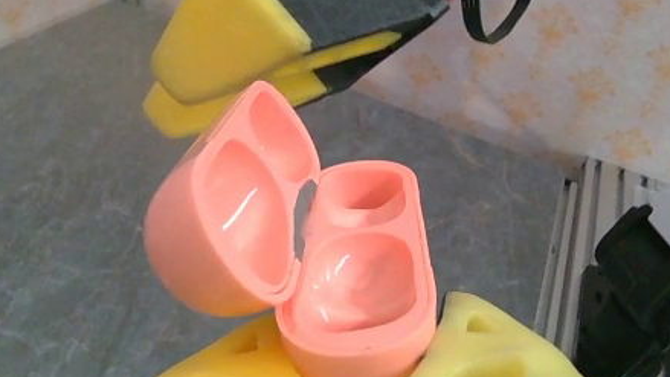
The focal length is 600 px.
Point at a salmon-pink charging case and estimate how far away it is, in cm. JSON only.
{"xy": [354, 304], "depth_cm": 8.3}
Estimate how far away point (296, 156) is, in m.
0.115
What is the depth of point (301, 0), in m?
0.142
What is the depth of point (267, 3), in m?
0.139
